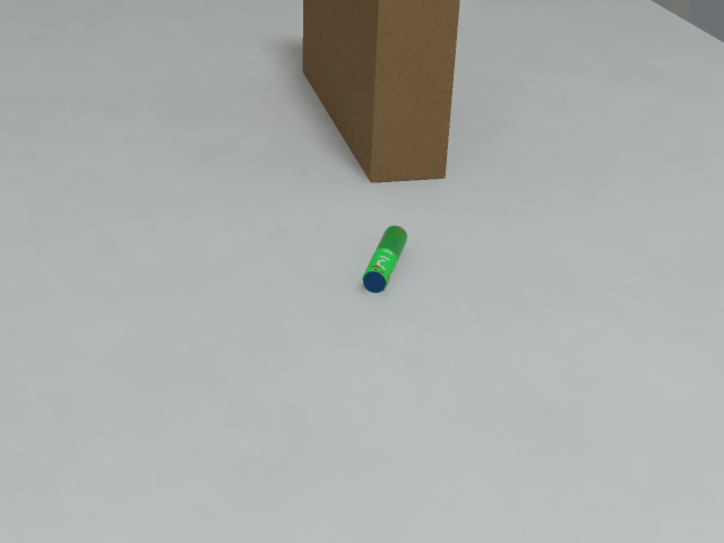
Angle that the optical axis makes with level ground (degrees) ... 28
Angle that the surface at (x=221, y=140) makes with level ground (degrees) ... 0
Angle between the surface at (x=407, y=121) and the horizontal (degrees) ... 90
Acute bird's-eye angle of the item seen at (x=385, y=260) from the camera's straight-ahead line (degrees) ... 12
